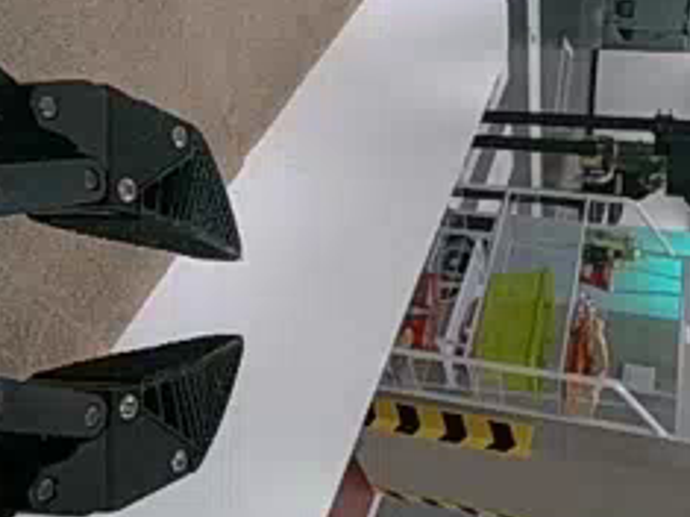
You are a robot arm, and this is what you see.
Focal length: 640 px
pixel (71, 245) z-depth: 0.3 m
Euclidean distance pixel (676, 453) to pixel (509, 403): 0.6 m
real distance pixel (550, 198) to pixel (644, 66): 9.6 m
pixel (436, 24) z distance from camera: 0.8 m
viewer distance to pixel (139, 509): 0.4 m
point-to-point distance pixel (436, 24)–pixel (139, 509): 0.6 m
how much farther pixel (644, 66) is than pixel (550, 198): 8.0 m
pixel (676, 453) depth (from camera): 2.1 m
